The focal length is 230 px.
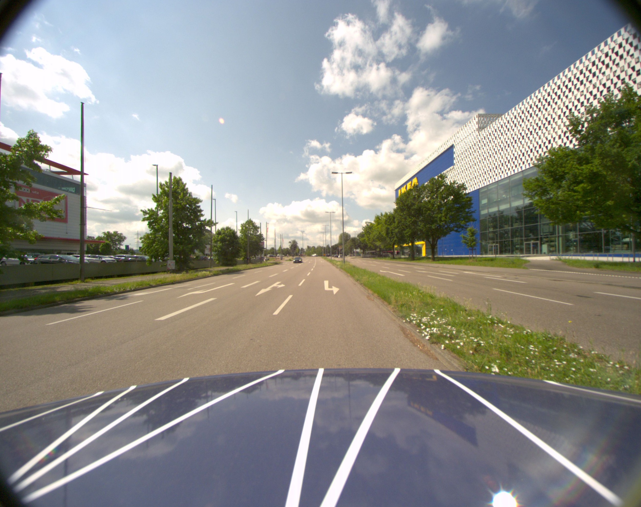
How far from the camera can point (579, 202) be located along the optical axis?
58.3ft

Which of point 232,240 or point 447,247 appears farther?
point 447,247

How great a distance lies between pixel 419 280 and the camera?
1322 centimetres

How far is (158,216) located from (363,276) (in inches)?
943

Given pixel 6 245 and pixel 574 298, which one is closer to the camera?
pixel 574 298

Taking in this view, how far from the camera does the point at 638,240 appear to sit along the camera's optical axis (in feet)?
59.5

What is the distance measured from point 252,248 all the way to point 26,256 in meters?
37.7

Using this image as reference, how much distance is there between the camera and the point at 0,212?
972cm

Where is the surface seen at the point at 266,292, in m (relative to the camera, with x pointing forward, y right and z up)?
(10.75, -2.64, -1.72)

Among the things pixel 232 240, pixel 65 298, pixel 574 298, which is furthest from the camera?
pixel 232 240

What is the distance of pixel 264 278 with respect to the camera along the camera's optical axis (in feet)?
58.1

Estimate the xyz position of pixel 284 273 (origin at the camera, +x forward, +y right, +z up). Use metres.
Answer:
(21.98, -3.68, -1.69)

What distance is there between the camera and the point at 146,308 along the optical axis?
8.04m

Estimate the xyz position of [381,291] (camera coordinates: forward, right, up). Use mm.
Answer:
(8243, 2177, -1297)

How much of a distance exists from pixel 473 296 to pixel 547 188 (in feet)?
68.1

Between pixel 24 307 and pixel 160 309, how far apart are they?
4.36 m

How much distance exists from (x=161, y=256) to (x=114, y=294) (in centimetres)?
1560

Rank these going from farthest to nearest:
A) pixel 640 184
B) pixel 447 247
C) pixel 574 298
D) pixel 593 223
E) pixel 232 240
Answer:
pixel 447 247 → pixel 232 240 → pixel 593 223 → pixel 640 184 → pixel 574 298

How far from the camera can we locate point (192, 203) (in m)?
23.5

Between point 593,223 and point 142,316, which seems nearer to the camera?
point 142,316

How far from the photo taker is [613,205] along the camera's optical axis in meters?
16.1

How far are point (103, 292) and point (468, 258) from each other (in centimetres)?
4100

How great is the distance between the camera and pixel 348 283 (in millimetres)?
13188
